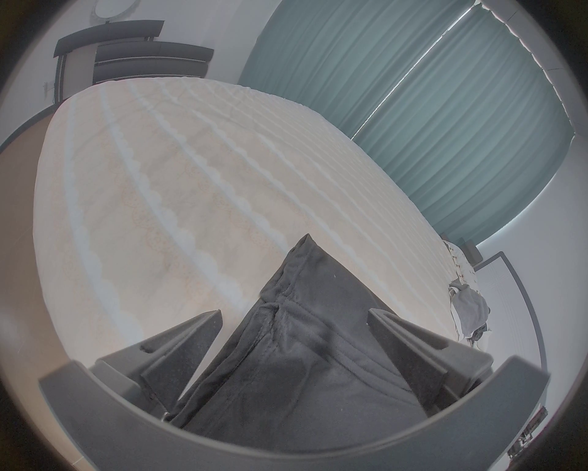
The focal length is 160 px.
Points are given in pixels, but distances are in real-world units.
I'd like to know the distance between the spot at pixel <246, 94> and the spot at pixel <344, 136>. about 73.8 centimeters
How far away from the viewer does the spot at pixel <292, 341> sit? about 11.0 centimeters
How far do you reckon the spot at pixel <292, 341> is from the spot at pixel <391, 163>? about 165.4 centimeters
Looking from the camera, how much further away is the spot at pixel <395, 162> than the spot at pixel <210, 305>? about 113.0 centimeters
camera distance: the spot at pixel <391, 163> less than the spot at pixel <246, 94>? Answer yes or no. no
How distant is the spot at pixel <395, 162> from the spot at pixel <210, 305>? about 168.2 centimeters
